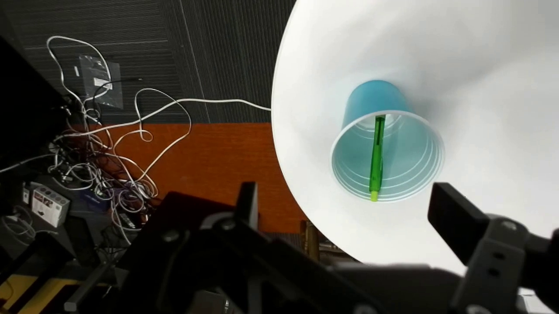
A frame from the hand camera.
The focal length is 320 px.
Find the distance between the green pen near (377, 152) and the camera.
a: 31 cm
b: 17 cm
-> a: 31 cm
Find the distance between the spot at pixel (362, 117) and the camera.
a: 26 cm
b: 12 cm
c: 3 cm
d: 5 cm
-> a: 26 cm
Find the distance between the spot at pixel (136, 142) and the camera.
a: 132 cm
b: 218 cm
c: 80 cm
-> a: 132 cm
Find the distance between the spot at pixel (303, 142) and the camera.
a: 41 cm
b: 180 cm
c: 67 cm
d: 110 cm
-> a: 41 cm
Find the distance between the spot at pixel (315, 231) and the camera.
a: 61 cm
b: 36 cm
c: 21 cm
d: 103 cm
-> d: 103 cm
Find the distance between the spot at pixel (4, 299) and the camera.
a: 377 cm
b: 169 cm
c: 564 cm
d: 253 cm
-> b: 169 cm
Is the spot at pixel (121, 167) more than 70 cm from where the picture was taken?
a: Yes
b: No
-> a: Yes
